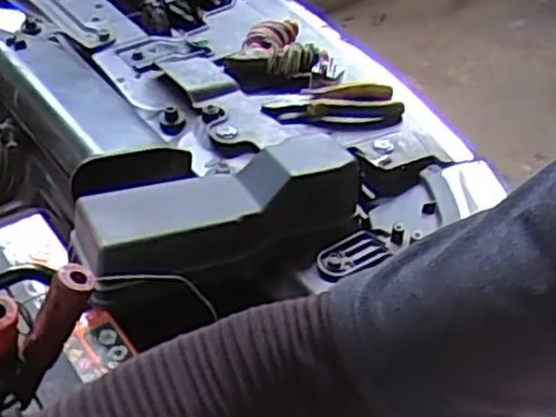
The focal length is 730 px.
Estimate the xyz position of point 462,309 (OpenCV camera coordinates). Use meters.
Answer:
(0.077, 0.042, 0.303)

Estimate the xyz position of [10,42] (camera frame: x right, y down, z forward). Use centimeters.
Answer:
(-25.8, -16.0, 70.6)

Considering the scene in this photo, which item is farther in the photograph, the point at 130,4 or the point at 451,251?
the point at 130,4

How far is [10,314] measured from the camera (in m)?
0.373

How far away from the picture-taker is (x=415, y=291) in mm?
318

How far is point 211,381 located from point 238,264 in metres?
0.226

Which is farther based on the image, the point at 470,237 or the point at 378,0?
the point at 378,0

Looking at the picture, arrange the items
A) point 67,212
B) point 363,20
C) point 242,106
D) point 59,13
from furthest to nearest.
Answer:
point 363,20, point 59,13, point 242,106, point 67,212

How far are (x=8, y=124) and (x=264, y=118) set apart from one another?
242mm

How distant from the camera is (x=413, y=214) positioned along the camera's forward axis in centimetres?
63.1

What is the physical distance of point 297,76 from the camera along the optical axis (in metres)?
0.801

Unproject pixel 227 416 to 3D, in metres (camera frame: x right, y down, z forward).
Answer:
(-0.022, 0.092, 0.322)

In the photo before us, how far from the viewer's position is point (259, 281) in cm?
56.5

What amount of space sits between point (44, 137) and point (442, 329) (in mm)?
446

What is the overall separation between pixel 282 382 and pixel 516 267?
0.114 meters

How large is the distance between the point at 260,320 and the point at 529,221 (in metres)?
0.133

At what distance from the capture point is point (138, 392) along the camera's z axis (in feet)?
1.071

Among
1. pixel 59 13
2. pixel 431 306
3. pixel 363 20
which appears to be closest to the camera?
pixel 431 306

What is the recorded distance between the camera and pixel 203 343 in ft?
1.129

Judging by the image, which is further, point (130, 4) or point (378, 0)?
point (378, 0)

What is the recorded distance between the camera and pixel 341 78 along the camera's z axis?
78.7 cm

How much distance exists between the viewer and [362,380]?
1.063 feet

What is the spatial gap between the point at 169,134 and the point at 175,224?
21.1cm
